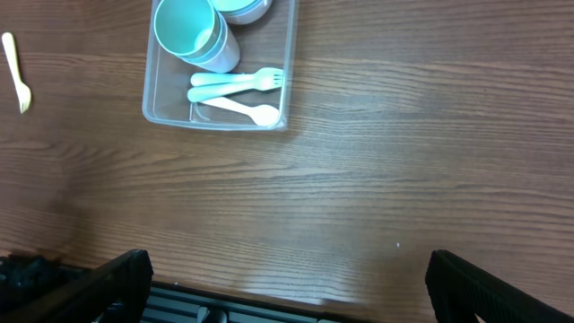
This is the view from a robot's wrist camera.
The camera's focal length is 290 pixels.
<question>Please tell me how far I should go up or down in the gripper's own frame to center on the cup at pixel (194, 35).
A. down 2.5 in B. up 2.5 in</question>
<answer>B</answer>
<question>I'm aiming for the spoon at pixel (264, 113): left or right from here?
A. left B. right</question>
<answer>A</answer>
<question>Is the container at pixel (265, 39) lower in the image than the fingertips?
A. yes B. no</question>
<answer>B</answer>
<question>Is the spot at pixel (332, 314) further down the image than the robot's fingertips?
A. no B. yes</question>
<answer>B</answer>
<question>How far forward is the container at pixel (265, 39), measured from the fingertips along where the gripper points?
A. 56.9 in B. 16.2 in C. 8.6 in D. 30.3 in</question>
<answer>B</answer>
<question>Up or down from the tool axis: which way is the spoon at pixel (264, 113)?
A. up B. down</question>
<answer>B</answer>
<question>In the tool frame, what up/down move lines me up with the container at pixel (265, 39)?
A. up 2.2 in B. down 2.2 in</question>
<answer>A</answer>
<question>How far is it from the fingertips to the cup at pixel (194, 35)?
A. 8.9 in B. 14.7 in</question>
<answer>B</answer>
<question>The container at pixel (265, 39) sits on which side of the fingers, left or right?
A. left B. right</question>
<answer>A</answer>
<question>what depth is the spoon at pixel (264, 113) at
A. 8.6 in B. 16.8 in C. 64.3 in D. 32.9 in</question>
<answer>B</answer>
